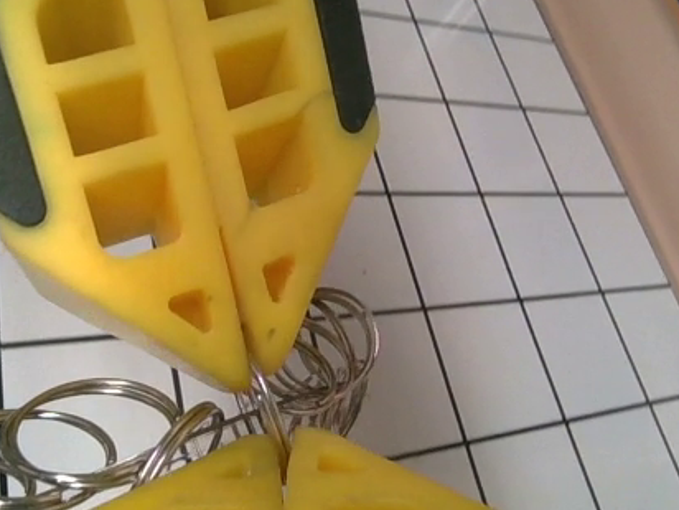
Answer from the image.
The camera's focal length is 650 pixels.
The real-world distance between the point at column 632, row 273 and the point at column 137, row 231 is approximately 24.8 in.
Between the point at column 14, row 243 and the point at column 137, row 231, the one lying at greater depth is the point at column 137, row 231.
The depth at the point at column 99, row 205 is 3.2 in.
The point at column 295, row 190 is at a depth of 3.6 in.
Measured from the camera, the farther of the point at column 149, row 339 and the point at column 632, row 273 is the point at column 632, row 273.
